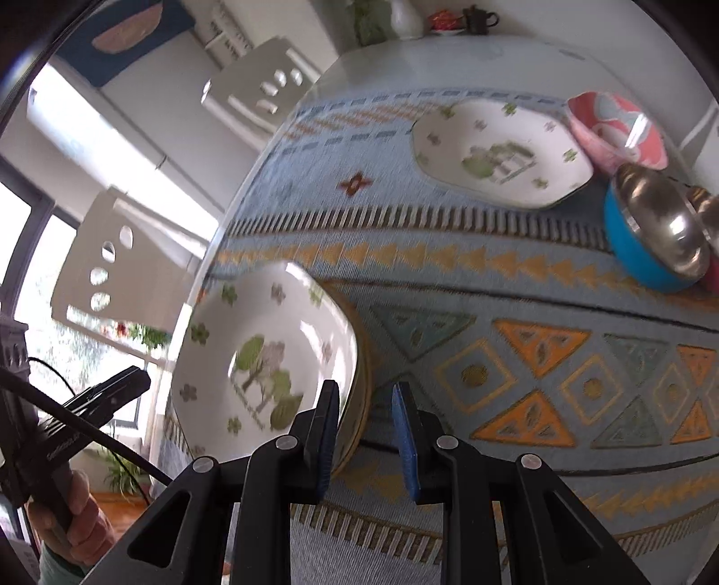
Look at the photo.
patterned cloth position in the image: 494,279
the spot at pixel 327,151 distance from the tree-printed plate at 265,355: 0.28 metres
measured depth of the spot at pixel 504,126: 0.23 metres
more distant: the spot at pixel 364,557 or the spot at pixel 312,428: the spot at pixel 364,557
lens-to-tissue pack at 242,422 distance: no tissue pack visible
